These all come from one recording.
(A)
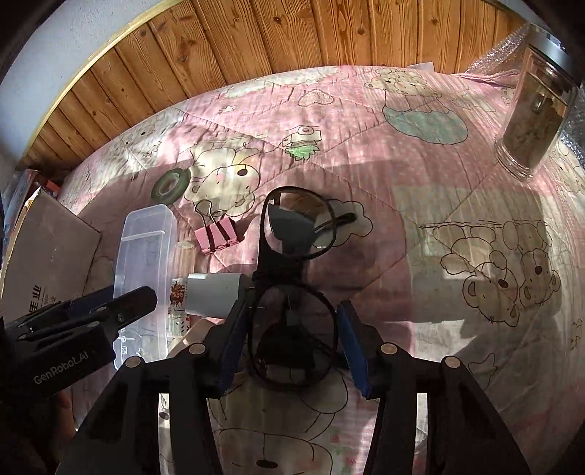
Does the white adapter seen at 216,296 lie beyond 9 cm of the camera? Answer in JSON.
{"estimate": true}
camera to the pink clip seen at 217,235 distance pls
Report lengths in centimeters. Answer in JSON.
{"estimate_cm": 17.1}
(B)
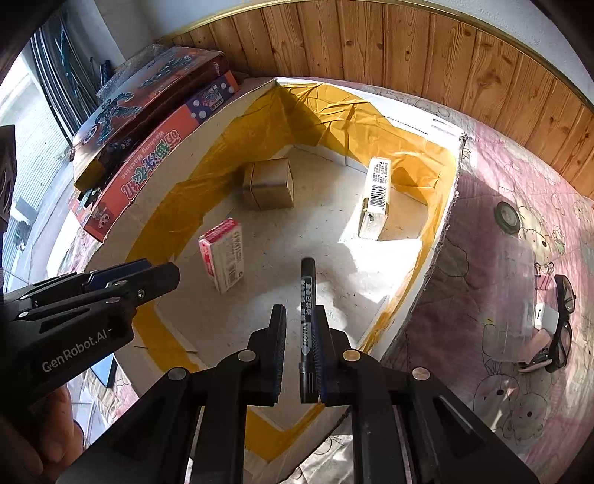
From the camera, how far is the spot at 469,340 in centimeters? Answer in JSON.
{"estimate_cm": 17.7}
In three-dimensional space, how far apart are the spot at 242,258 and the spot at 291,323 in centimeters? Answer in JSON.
{"estimate_cm": 8.1}
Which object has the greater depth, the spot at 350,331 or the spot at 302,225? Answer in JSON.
{"estimate": "spot at 302,225"}
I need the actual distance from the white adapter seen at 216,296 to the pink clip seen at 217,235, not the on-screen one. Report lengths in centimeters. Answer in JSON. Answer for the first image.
{"estimate_cm": 5.4}
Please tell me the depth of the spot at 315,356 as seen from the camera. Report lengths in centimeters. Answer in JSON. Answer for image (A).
{"estimate_cm": 12.5}
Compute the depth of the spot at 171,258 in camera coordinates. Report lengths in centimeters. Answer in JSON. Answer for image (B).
{"estimate_cm": 24.2}
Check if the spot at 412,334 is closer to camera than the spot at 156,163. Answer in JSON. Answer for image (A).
{"estimate": true}
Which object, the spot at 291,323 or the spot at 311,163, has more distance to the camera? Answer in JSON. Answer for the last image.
{"estimate": "spot at 311,163"}
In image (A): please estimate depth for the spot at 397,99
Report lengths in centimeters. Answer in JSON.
{"estimate_cm": 22.1}
